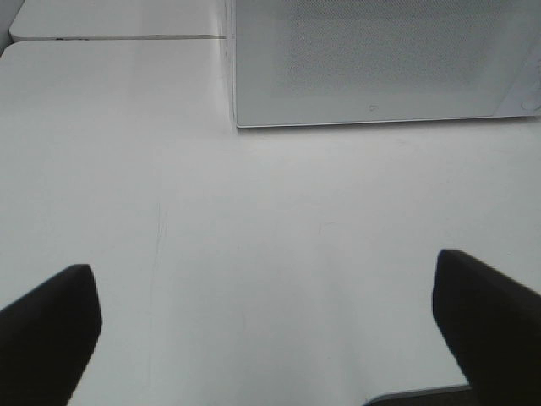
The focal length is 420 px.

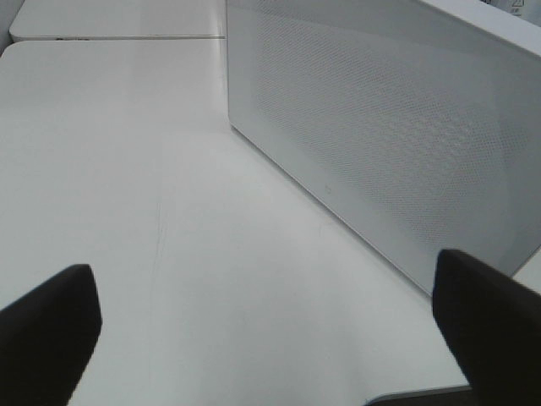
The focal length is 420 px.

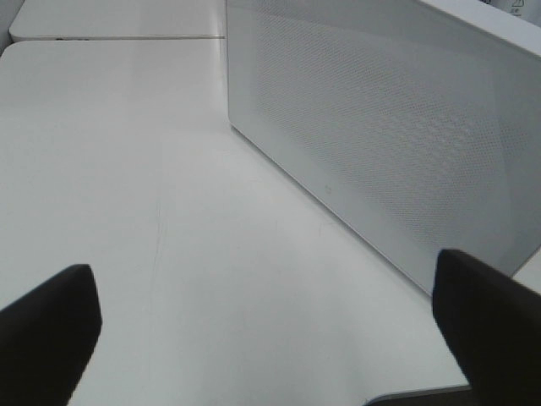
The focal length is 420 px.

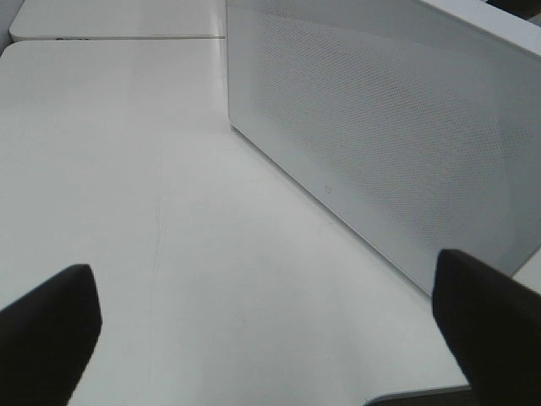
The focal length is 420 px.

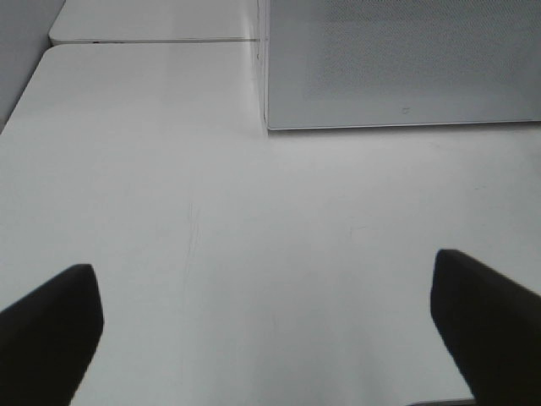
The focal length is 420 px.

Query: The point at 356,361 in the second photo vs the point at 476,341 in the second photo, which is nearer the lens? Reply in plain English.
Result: The point at 476,341 in the second photo is the nearer one.
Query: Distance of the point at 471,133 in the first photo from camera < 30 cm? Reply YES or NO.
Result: NO
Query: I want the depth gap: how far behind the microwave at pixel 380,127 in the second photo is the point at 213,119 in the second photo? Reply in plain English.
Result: About 22.0 cm further away.
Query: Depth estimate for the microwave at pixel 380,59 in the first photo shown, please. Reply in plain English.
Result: About 47.0 cm from the camera.
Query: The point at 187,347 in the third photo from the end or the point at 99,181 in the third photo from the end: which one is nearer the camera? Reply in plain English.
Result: The point at 187,347 in the third photo from the end, by the look of it.
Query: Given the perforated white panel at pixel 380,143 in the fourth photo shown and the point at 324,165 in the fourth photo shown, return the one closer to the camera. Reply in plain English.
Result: The perforated white panel at pixel 380,143 in the fourth photo shown is closest.
